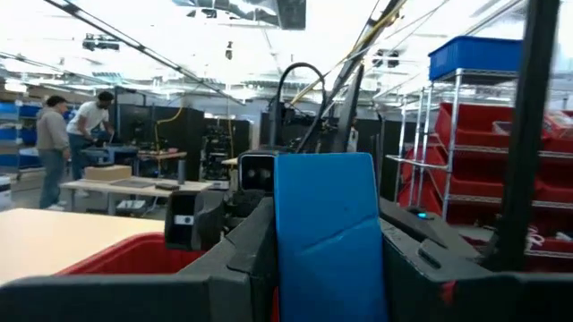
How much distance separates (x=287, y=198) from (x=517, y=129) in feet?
1.795

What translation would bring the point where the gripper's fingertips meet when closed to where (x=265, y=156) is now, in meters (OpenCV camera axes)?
(-0.037, -0.027, 0.225)

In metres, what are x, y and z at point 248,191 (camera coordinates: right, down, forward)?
(-0.047, 0.033, 0.336)

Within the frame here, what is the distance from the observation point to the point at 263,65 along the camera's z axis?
5.062 metres

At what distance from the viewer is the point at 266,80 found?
200.54 inches

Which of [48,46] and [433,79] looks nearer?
[433,79]

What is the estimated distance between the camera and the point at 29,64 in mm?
4896

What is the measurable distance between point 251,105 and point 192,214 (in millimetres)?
5022

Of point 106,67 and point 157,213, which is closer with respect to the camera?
point 157,213

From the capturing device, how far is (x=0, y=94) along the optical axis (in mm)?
4681

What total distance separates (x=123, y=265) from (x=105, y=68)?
226.41 inches

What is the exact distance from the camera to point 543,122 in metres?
0.463

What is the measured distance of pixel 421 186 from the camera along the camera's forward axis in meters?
2.322

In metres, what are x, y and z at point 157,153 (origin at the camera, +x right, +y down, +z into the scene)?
(-1.656, -0.129, 3.625)

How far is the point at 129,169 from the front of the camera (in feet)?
8.952

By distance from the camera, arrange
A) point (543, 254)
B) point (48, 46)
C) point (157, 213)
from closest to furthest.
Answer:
point (543, 254), point (157, 213), point (48, 46)

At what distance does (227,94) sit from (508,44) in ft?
13.539

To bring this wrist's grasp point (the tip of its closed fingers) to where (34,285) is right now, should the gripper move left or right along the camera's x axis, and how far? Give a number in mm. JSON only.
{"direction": "left", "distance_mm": 43}

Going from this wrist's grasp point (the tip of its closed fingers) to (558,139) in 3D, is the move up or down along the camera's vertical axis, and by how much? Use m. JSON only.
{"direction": "up", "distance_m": 0.172}

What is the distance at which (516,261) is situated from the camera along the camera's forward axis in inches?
18.76

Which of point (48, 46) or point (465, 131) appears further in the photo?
point (48, 46)

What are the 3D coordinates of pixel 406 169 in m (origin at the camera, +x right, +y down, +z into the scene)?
(1.080, 0.054, 2.654)

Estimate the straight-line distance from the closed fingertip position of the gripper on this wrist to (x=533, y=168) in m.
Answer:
0.529

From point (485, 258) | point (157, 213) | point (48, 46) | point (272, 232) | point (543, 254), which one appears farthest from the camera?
point (48, 46)

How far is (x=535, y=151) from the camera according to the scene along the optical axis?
1.530 feet

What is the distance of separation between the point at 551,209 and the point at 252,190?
7.780ft

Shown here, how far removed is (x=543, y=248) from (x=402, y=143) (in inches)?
53.26
